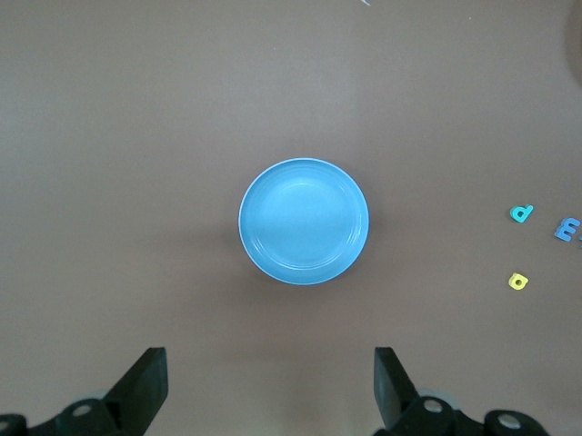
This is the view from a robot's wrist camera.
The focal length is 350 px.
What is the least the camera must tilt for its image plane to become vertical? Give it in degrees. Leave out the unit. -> 80
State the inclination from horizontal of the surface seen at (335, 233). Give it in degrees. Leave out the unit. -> 5
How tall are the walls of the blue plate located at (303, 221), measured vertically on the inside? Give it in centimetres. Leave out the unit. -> 1.9
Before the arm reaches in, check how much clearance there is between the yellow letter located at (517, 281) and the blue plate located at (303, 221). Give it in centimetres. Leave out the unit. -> 26.0
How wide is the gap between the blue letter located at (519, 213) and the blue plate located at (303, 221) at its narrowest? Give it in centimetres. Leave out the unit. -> 23.2
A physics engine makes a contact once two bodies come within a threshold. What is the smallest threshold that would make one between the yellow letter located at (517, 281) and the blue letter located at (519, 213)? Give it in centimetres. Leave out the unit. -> 8.7
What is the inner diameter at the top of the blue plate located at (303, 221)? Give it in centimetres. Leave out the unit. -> 18.4
